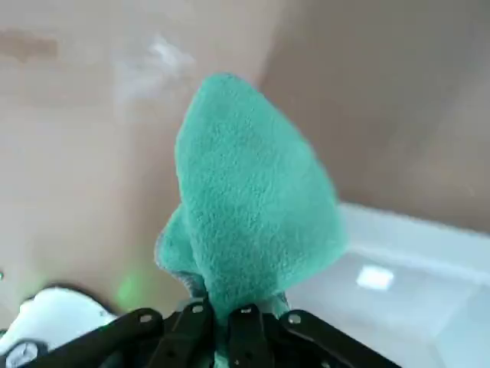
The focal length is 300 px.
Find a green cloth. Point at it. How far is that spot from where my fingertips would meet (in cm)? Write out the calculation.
Where the fingertips would meet: pixel (230, 284), depth: about 15.6 cm
Green cloth: pixel (254, 228), depth: about 13.2 cm
Forward = object depth - fingertip depth = 13.2 - 15.6 = -2.4 cm
Right of the fingertips: about 1.2 cm
Down from the fingertips: about -3.3 cm
Total distance = sqrt(forward^2 + right^2 + down^2) = sqrt((-2.4)^2 + 1.2^2 + (-3.3)^2) = 4.3 cm
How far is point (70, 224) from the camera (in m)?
0.452
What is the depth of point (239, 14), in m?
0.286
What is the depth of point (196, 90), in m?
0.329
